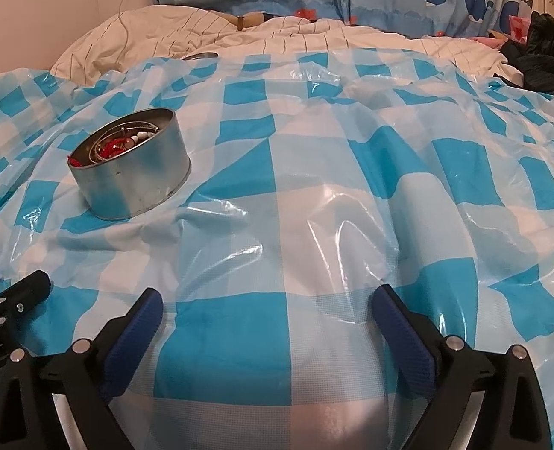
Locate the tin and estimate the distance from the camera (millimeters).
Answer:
(134, 170), 154 millimeters

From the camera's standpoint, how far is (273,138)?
0.165m

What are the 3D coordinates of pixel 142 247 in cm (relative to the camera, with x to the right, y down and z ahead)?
(-8.1, 1.4, 14.3)

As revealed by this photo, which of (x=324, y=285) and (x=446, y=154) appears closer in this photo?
(x=324, y=285)

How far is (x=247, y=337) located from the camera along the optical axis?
0.102 m

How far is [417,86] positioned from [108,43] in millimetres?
815

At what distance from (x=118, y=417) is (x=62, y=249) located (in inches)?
5.40

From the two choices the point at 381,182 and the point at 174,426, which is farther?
the point at 381,182

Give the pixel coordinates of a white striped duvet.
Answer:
(309, 33)

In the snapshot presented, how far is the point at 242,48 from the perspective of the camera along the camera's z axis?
57.5 cm

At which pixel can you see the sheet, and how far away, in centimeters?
(331,170), 14.7 centimeters

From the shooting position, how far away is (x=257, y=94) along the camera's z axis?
313mm

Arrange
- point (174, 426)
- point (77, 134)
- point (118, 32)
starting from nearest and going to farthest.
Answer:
point (174, 426), point (77, 134), point (118, 32)

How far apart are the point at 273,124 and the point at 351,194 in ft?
0.464

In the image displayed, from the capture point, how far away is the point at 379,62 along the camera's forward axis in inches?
15.09

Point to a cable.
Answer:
(127, 35)

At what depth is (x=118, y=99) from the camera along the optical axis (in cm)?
31.0

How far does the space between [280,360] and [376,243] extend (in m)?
0.070

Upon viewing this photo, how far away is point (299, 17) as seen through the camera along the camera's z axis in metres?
0.739

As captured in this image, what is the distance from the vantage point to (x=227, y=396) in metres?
0.082

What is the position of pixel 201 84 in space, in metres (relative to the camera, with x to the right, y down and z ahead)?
(-0.111, -0.210, 0.341)
